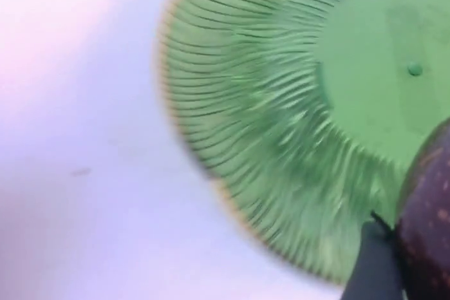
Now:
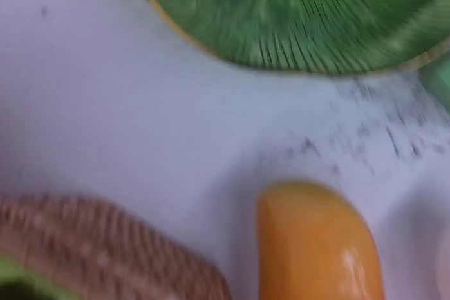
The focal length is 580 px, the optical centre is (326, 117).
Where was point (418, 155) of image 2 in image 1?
out of view
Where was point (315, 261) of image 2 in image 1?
out of view
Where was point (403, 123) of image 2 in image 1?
out of view
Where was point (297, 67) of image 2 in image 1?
hidden
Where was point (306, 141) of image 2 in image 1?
out of view
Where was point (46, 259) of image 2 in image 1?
out of view
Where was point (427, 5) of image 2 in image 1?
out of view
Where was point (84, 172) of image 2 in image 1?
out of view
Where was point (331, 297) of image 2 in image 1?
out of view
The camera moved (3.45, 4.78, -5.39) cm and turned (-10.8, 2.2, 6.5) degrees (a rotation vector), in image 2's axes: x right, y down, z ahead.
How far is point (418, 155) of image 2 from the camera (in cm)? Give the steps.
Same point in image 1: out of view, so can't triangulate
Depth by eye ≈ 35.0 cm
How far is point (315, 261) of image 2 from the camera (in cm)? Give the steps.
Same point in image 1: out of view, so can't triangulate
Depth by eye ≈ 28.2 cm
